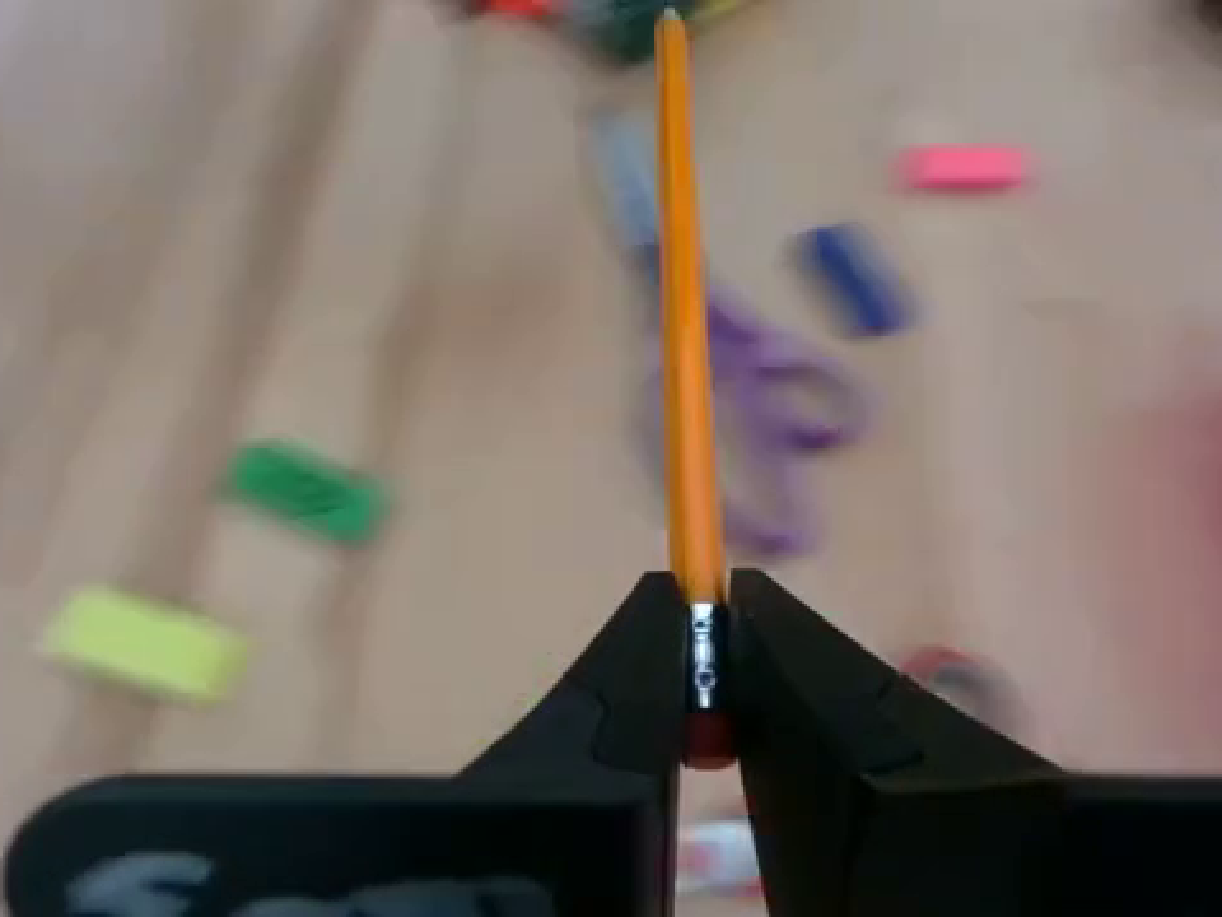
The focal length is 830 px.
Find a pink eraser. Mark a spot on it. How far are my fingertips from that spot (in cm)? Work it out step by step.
Where the fingertips would meet: at (695, 605), depth ≈ 10.9 cm
Pink eraser: at (945, 166), depth ≈ 34.2 cm
Ahead = object depth - fingertip depth = 34.2 - 10.9 = 23.3 cm
Right of the fingertips ≈ 12.7 cm
Down from the fingertips ≈ -14.3 cm
Straight-line distance = sqrt(ahead^2 + right^2 + down^2) = sqrt(23.3^2 + 12.7^2 + (-14.3)^2) = 30.1 cm
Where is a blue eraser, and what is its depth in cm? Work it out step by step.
Location: (836, 250)
Opposite edges: (819, 227), (894, 330)
Size in the image = sqrt((894 - 819)^2 + (330 - 227)^2) = 127 px
Physical size ≈ 5.0 cm
Depth = focal length * physical size / size in the image = 830 * 5.0 / 127 = 32.7 cm
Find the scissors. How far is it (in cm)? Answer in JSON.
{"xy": [762, 365], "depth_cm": 28.3}
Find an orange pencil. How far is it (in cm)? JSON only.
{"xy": [691, 419], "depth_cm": 11.2}
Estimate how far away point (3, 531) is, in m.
0.239
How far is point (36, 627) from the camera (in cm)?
22.8
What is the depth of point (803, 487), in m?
0.272
